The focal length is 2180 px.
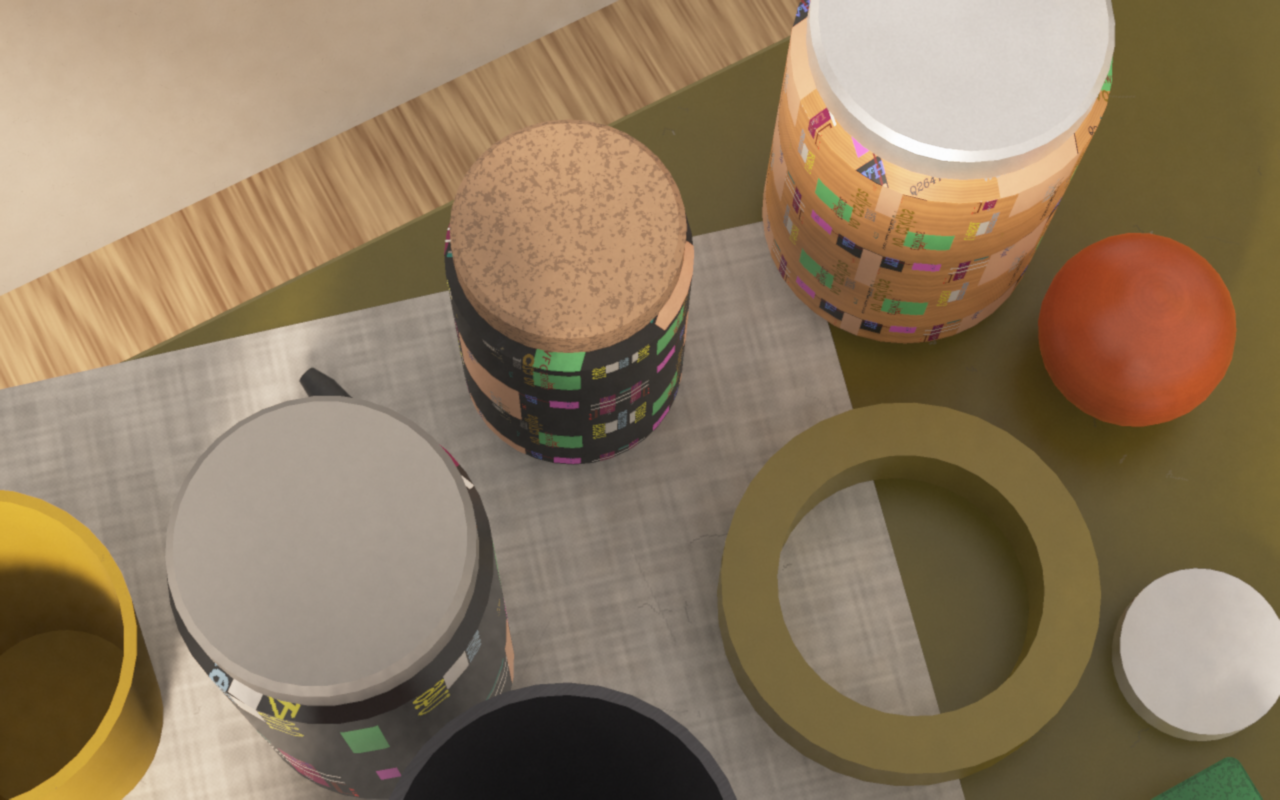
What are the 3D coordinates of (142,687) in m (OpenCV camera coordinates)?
(-0.127, 0.074, 0.557)

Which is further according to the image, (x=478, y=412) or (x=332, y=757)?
(x=478, y=412)

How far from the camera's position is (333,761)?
55.2cm

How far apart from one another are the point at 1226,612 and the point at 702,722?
155 millimetres

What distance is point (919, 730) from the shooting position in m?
0.606

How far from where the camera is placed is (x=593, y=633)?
0.638 metres

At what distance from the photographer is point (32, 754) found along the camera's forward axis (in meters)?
0.620

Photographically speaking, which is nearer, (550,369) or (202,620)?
(202,620)

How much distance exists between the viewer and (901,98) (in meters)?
0.547

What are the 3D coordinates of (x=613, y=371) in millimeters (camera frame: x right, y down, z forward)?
(-7, -7, 573)

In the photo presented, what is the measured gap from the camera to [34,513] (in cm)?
54.7

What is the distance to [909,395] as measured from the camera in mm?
663

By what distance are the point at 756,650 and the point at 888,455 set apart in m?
0.070

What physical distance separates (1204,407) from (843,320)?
4.48 inches

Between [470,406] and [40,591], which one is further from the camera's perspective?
[470,406]

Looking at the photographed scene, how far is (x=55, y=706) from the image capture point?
62.4 cm

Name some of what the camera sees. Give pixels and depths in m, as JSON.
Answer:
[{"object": "jar", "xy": [570, 289], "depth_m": 0.552}]

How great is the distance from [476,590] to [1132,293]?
8.66 inches
